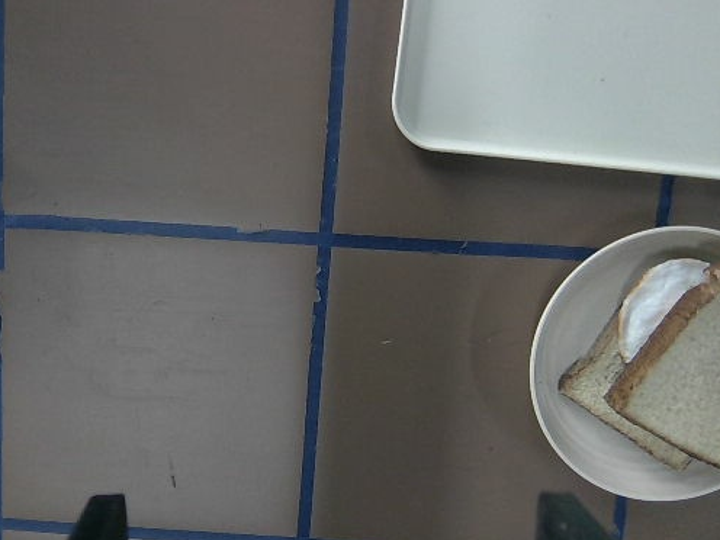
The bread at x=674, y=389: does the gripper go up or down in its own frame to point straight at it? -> down
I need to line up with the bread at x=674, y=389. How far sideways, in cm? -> right by 25.6
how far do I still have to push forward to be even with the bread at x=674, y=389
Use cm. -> 29.1
